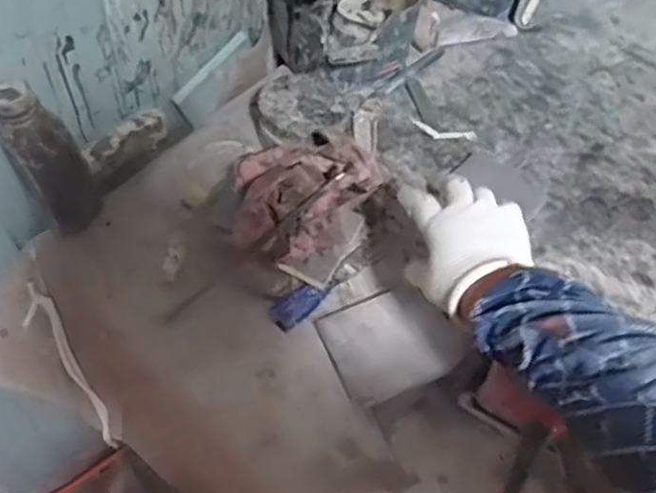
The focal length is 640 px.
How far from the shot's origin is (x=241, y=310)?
0.66 meters

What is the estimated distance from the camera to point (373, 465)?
0.59 meters

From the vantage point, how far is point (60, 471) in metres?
1.16

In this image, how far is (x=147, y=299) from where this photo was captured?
645mm

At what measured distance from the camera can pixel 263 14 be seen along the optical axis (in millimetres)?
826

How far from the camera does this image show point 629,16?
94.9 centimetres

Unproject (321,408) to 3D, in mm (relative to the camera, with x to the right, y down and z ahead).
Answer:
(-7, 154, 610)

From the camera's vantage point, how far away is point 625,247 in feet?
2.43

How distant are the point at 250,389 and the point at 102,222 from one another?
255mm

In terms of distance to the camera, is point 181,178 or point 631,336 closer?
point 631,336

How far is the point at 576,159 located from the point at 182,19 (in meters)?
0.50

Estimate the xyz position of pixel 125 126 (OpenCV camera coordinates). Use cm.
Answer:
(-23.3, -13.9, 72.2)

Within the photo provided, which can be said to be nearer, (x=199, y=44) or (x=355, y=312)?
(x=355, y=312)

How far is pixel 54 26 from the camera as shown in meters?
0.58

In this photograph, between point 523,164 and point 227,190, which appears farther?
point 523,164

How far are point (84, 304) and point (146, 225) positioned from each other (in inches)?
4.24

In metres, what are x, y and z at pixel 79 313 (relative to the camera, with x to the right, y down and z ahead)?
(-0.268, 0.072, 0.668)

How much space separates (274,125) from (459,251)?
27.6 centimetres

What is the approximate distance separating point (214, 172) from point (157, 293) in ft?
0.53

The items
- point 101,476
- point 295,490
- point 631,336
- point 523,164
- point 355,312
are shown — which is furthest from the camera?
point 101,476

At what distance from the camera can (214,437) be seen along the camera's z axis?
23.45 inches

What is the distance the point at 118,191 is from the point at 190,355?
0.747 ft

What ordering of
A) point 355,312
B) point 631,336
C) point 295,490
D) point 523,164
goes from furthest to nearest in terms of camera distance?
point 523,164 → point 355,312 → point 295,490 → point 631,336
